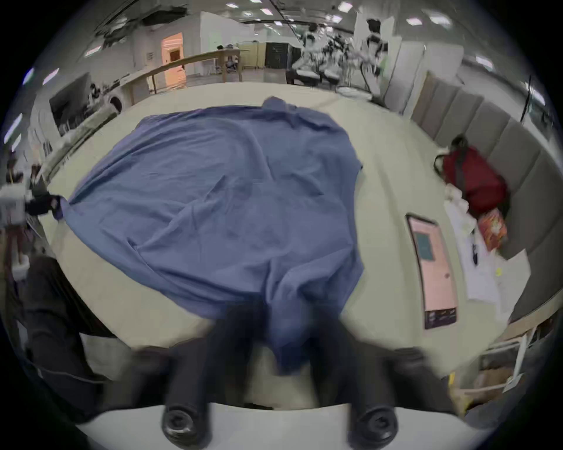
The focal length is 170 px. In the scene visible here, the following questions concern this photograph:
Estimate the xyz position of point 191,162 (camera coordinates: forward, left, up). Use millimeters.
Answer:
(238, 150, 104)

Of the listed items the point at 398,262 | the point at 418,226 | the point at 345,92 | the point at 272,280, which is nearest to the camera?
the point at 272,280

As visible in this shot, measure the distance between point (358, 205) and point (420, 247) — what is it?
107 millimetres

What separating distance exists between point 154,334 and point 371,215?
282mm

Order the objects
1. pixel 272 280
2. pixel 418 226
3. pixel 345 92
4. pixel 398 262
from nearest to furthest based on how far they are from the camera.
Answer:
pixel 272 280 < pixel 398 262 < pixel 418 226 < pixel 345 92

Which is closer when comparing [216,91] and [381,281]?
[381,281]

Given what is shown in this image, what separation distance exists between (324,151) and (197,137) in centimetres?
26.0

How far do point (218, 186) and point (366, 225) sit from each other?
196 millimetres

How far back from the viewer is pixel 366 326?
12.2cm

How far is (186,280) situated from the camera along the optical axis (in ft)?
0.448

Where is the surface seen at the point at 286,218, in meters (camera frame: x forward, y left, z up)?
(0.185, -0.005, 0.008)

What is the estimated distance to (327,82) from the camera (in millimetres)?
3084

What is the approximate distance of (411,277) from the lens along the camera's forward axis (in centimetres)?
14.9

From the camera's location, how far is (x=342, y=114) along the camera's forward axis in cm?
42.8

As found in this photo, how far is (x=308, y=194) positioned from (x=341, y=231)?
64 millimetres

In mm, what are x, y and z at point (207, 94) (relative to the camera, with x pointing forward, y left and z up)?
(538, 326, 576)

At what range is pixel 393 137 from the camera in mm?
377

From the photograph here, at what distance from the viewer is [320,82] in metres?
3.049

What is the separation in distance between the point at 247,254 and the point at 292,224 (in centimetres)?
5.8

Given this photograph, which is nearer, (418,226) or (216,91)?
(418,226)

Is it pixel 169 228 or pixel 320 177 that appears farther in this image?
pixel 320 177

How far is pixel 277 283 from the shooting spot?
136 mm

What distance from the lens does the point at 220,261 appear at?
15.0 cm
